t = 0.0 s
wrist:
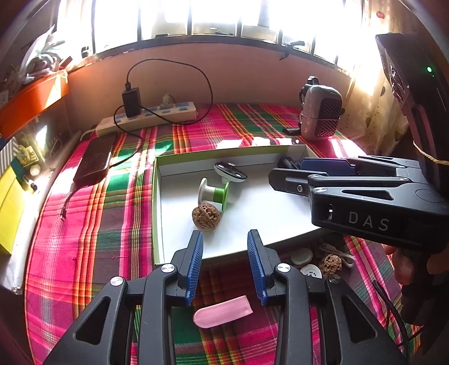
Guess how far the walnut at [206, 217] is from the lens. About 0.171 metres
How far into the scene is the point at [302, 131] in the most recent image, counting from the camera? About 0.347 metres
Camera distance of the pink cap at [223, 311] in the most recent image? About 0.112 metres
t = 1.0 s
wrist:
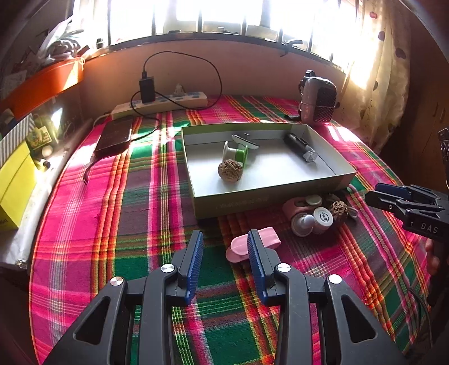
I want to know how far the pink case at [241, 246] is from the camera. About 0.137 metres
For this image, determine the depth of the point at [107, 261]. About 0.134 metres
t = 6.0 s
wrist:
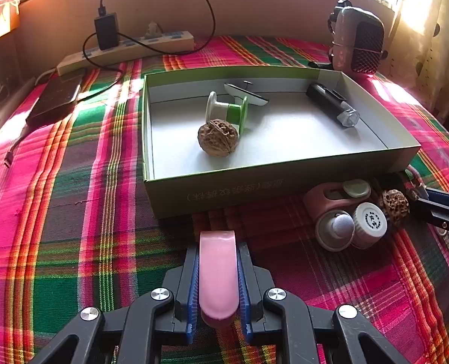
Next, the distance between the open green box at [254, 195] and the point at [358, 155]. About 0.079 metres
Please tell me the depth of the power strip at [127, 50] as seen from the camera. About 0.329 metres
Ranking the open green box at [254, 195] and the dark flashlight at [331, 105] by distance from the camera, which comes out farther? The dark flashlight
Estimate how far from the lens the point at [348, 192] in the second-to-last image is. About 0.226 metres
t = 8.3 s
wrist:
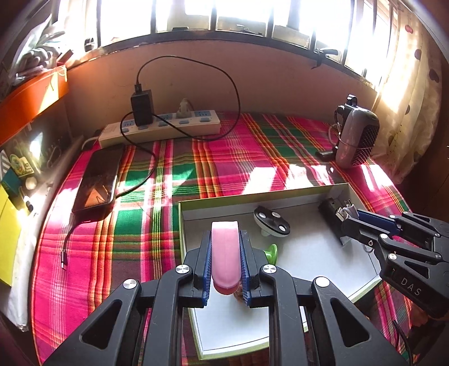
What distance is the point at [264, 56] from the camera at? About 0.325 metres
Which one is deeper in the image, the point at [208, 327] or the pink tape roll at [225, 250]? The point at [208, 327]
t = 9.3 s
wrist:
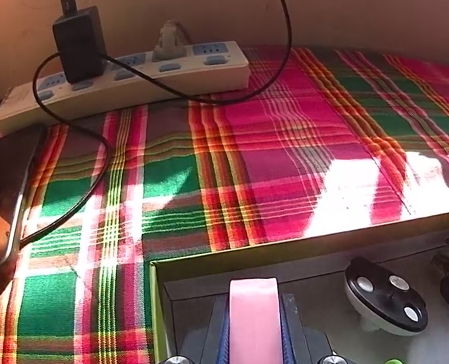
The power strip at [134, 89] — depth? About 0.263 metres
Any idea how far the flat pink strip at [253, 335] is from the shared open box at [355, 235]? About 0.062 metres
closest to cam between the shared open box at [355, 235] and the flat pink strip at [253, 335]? The flat pink strip
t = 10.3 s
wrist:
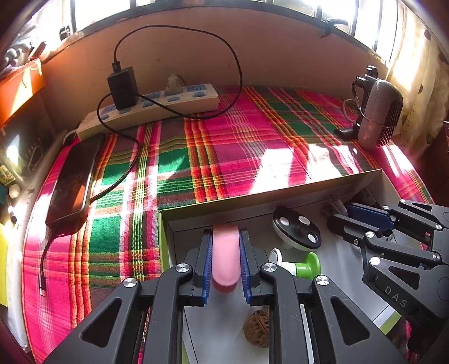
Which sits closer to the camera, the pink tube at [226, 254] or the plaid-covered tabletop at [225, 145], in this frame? The pink tube
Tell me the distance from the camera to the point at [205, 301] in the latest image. About 0.062 metres
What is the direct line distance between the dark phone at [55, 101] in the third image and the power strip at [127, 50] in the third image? About 0.170 metres
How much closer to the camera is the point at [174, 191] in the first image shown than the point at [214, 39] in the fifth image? 0.141 metres
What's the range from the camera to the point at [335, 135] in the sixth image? About 0.241 metres
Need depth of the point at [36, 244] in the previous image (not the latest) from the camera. About 0.166 metres
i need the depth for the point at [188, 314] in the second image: About 0.113 metres
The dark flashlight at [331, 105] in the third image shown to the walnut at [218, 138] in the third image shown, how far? About 0.145 metres
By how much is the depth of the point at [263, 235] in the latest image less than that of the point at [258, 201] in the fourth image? 0.059 metres
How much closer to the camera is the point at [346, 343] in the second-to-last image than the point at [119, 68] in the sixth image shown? 0.070 metres
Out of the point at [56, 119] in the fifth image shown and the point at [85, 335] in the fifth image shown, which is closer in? The point at [85, 335] in the fifth image shown
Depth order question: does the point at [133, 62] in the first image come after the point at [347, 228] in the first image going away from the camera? Yes
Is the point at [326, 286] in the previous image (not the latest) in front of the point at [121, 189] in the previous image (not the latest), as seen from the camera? Yes
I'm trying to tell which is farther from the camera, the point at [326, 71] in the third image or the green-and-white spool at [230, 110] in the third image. The point at [326, 71] in the third image
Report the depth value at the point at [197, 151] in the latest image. About 0.195 metres
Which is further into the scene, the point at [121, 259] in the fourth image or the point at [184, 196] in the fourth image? The point at [184, 196] in the fourth image
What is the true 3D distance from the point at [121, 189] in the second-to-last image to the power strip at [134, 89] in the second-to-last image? About 0.111 metres
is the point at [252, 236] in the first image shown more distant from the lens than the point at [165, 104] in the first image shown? No
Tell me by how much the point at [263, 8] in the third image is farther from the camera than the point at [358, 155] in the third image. About 0.289 metres
